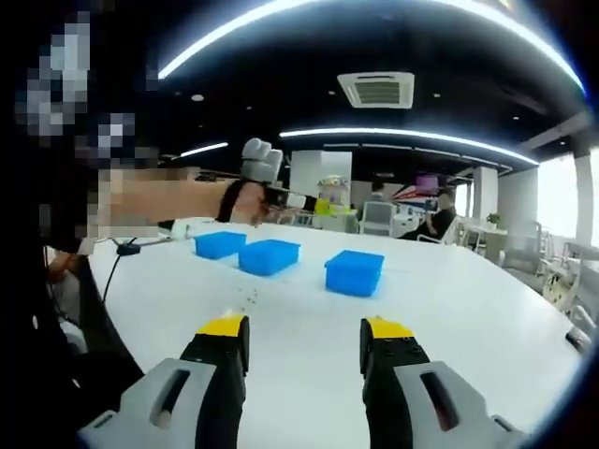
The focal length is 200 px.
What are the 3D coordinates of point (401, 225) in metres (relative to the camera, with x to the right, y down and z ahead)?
(1.552, 0.001, 2.901)

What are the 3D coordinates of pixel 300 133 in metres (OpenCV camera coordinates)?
(-0.099, -2.047, 4.015)

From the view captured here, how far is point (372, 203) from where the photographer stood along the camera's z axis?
2.680 metres

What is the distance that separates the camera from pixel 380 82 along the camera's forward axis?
1805 millimetres

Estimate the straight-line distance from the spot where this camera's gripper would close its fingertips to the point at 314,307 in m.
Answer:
0.235

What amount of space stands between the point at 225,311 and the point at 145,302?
0.165 metres

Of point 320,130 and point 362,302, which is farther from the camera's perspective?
point 320,130

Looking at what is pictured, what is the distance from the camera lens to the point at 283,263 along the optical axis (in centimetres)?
53.0

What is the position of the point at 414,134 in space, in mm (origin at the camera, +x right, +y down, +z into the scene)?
(2214, -1868, 3252)

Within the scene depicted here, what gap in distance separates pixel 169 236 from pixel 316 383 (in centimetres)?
80.8

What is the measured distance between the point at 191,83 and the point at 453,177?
6.197m

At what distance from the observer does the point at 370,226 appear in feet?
9.038

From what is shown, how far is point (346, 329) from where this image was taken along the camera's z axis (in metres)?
0.273

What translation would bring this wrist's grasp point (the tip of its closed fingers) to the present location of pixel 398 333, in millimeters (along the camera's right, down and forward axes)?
(34, -2, -49)

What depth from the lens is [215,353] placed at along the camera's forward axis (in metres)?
0.065

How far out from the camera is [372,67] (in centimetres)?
165.7

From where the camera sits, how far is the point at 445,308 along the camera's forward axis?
30.8 centimetres

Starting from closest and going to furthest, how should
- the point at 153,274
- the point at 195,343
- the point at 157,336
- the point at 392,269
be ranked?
the point at 195,343, the point at 157,336, the point at 153,274, the point at 392,269

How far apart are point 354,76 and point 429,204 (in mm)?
2369

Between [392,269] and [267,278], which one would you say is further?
[392,269]

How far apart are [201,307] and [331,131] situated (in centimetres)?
422.7

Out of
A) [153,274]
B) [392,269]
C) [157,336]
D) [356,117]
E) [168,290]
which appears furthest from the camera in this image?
[356,117]

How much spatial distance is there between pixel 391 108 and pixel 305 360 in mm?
3413

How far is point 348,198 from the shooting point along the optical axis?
169.03 inches

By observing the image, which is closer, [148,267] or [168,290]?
[168,290]

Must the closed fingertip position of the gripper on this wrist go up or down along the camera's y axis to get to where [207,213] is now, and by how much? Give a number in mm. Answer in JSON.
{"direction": "up", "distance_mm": 75}

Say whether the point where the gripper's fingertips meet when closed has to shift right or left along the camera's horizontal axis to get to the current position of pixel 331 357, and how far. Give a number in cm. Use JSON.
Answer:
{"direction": "right", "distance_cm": 2.3}
